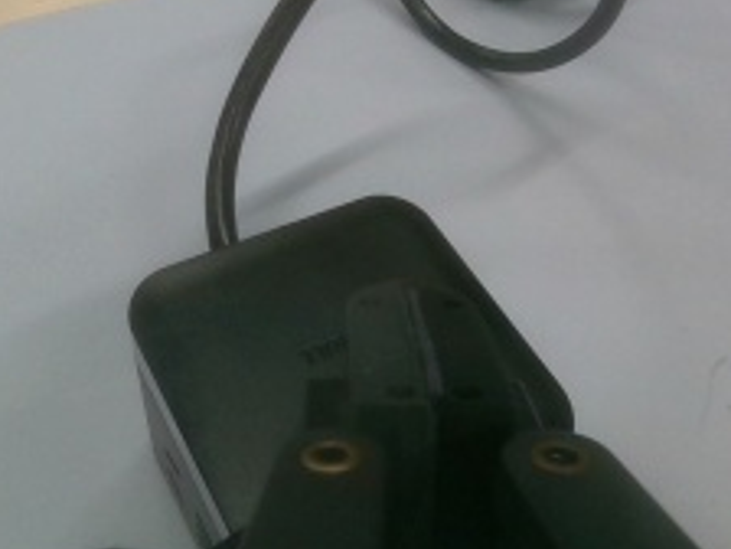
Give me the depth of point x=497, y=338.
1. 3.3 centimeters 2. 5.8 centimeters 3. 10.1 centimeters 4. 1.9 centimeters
3.
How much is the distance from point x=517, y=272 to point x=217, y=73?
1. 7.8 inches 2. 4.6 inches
2.
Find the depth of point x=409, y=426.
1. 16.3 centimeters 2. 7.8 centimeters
2.
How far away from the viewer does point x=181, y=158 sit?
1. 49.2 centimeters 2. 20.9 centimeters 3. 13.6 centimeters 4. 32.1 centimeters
2.
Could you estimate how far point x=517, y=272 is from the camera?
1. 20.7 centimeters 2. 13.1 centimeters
1.
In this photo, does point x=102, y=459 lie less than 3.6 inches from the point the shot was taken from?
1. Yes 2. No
2.
